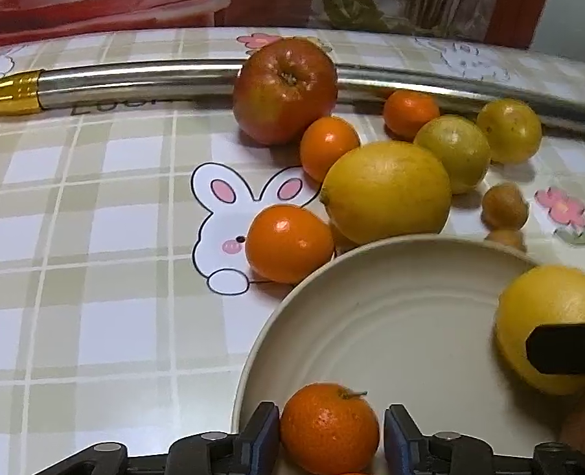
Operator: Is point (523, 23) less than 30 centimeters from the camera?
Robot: no
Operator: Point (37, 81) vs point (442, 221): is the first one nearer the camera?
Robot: no
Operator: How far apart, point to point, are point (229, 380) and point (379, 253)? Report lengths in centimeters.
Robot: 8.5
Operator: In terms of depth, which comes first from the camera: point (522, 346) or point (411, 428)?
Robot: point (411, 428)
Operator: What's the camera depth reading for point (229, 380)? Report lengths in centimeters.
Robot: 18.9
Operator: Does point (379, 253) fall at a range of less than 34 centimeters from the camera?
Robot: yes
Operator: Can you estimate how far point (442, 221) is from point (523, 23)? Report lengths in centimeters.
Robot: 64.6
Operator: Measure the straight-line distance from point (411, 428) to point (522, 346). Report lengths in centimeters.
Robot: 8.7
